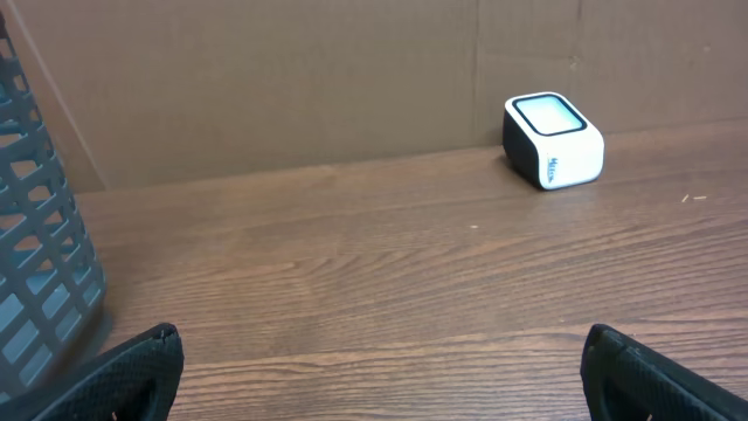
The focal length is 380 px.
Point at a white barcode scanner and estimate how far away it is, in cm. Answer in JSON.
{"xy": [554, 146], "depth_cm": 45.5}
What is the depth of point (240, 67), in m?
0.57
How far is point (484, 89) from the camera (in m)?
0.58
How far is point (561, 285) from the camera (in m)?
0.34
